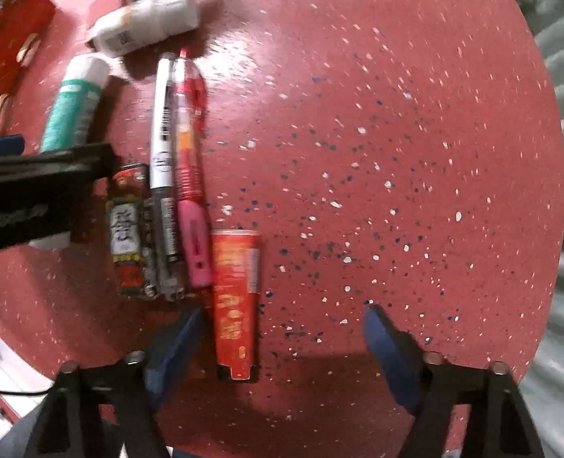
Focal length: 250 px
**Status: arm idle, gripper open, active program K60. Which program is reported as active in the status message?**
The status message reports that program K60 is active.

**From where this photo was taken, how far away is the spot at pixel 457,235? In cm, please. Roughly is fine.**
Roughly 11 centimetres from the viewpoint.

**What's the distance to the red tube at pixel 236,300 from the camera position? In cm, please. Roughly is fine.**
It's 10 centimetres away.

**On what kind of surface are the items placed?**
The items are placed on a red, speckled surface with a curved edge.

**Where along the depth axis is the spot at pixel 364,43, counting from the camera? In cm, please. Roughly is fine.**
The camera is 10 centimetres from the spot at pixel 364,43.

**distance from camera to the spot at pixel 198,157? In cm, please. Roughly is fine.**
It's 11 centimetres away.

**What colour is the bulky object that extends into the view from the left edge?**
Black.

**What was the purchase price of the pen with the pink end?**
The price of the pen cannot be determined from the photo.

